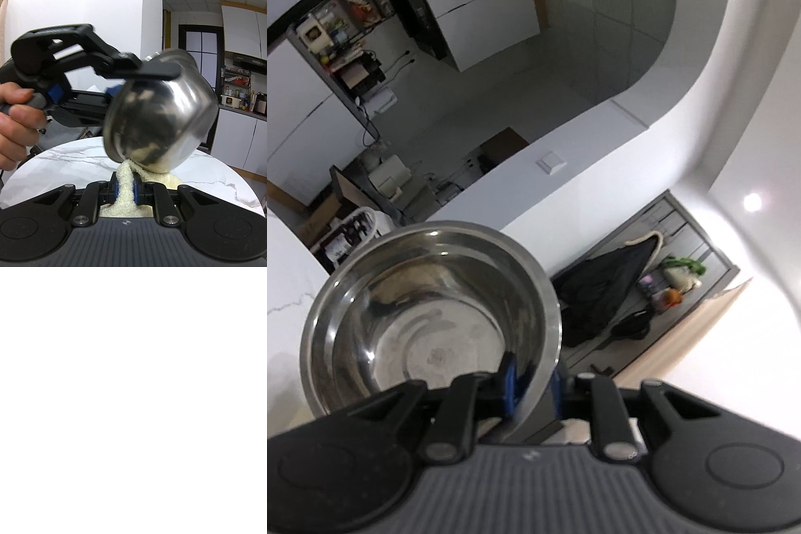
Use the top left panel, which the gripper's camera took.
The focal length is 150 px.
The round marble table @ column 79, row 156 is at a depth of 38.7cm.
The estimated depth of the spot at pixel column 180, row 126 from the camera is 10.6cm.
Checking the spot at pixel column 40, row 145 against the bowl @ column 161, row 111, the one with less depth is the bowl @ column 161, row 111.
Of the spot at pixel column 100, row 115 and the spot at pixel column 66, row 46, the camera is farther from the spot at pixel column 100, row 115.
